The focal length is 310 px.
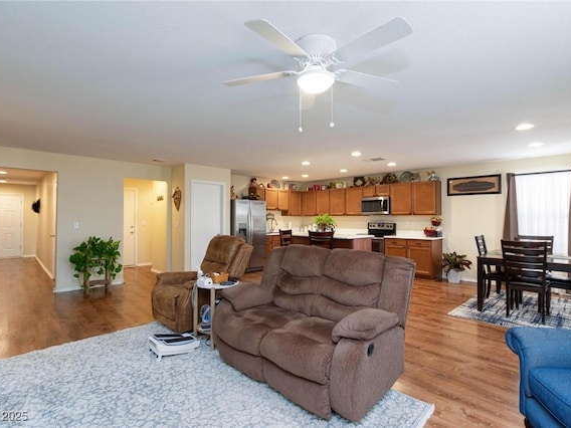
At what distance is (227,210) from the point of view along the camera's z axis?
6.93 m

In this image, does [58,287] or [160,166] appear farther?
[160,166]

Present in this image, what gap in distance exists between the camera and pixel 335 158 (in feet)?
18.5

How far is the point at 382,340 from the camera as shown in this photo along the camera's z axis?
2.01 m

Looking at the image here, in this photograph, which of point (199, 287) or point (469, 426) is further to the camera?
point (199, 287)

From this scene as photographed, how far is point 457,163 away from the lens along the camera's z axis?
6106 millimetres

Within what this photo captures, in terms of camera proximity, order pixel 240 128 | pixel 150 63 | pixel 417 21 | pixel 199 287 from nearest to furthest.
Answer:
pixel 417 21 < pixel 150 63 < pixel 199 287 < pixel 240 128

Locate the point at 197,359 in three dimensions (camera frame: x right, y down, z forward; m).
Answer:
(-0.79, 1.32, 2.81)

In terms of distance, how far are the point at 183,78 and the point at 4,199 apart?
10.6 meters

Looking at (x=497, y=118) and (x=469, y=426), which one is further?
(x=497, y=118)

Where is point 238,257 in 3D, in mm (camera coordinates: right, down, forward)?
(-558, 526, 3723)

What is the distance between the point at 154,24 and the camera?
5.83ft

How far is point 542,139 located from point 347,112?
10.2 ft

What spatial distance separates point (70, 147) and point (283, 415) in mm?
4953

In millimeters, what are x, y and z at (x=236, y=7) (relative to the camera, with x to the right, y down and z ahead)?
(-253, -1082, 1621)

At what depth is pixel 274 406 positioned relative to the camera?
6.85 ft

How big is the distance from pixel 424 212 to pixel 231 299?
5.23 metres

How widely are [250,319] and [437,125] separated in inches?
119

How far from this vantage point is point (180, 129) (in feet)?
12.6

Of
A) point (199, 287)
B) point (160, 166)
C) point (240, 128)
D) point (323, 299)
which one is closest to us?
point (323, 299)

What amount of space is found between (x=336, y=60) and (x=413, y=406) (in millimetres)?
2362

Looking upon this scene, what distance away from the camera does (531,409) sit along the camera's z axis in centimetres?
154

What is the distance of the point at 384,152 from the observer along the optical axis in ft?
16.7
